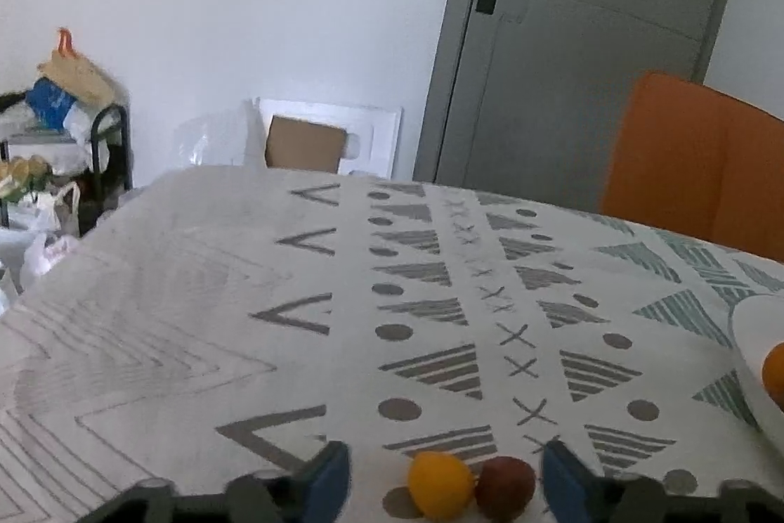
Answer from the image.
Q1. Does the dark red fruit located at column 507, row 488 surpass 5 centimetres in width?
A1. no

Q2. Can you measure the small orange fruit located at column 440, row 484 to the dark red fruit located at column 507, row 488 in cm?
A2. 2.5 centimetres

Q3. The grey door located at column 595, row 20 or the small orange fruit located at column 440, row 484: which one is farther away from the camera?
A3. the grey door

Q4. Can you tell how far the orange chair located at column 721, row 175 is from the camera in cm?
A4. 73.2 centimetres

